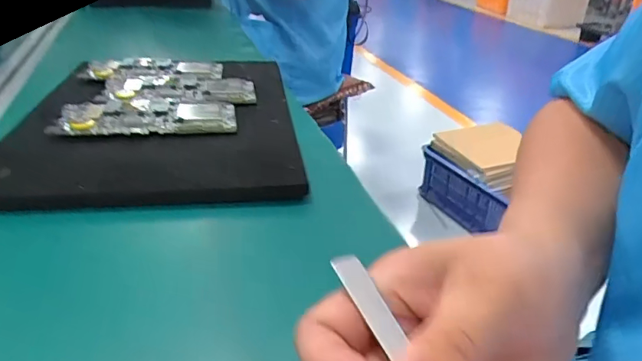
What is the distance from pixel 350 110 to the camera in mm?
2297

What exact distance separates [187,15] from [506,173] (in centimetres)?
107.0

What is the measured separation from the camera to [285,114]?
0.476 meters

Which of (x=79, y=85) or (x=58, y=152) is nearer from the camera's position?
(x=58, y=152)

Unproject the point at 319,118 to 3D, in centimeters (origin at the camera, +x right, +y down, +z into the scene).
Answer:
(-0.5, -15.4, 121.5)

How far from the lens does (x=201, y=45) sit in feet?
2.536

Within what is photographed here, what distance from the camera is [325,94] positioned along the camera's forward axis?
116.9cm

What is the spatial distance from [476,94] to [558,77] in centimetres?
229.1

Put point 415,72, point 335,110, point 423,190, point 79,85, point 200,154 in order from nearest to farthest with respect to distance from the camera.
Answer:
point 200,154 < point 79,85 < point 335,110 < point 423,190 < point 415,72

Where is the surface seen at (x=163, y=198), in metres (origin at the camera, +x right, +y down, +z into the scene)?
(-0.110, 0.013, 0.340)

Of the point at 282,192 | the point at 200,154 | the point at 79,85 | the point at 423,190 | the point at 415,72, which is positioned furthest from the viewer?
the point at 415,72

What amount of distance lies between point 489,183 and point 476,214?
10.6cm

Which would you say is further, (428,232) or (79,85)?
(428,232)

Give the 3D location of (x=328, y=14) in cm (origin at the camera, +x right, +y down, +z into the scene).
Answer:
(1.5, -34.0, 99.6)

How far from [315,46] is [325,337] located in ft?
3.207

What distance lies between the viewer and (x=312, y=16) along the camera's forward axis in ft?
3.256

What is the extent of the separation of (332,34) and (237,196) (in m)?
0.830

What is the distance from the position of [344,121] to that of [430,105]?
137.9 cm

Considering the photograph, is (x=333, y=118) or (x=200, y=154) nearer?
(x=200, y=154)

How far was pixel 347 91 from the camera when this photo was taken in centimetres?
124.5

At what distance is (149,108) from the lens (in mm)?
448

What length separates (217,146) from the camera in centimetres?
40.1

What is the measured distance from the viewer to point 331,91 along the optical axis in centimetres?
118.5
